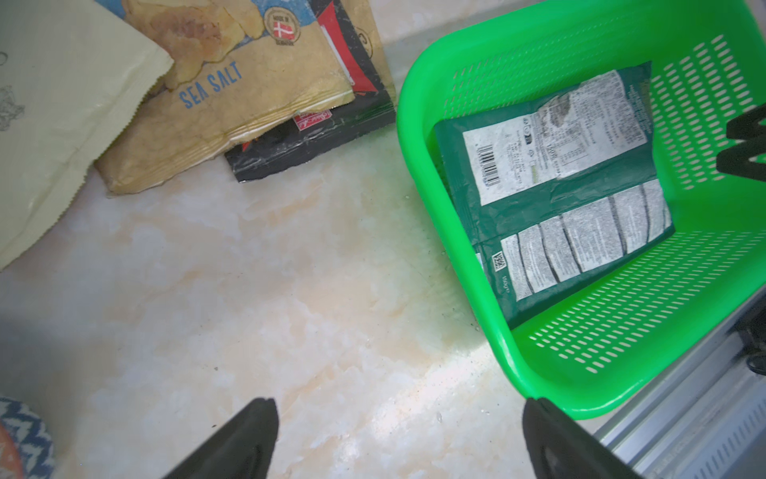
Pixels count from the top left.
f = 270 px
Compared with the jaws, the green basket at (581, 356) is off to the right.
The fingertips would draw level with the green basket after a forward move of 0.09 m.
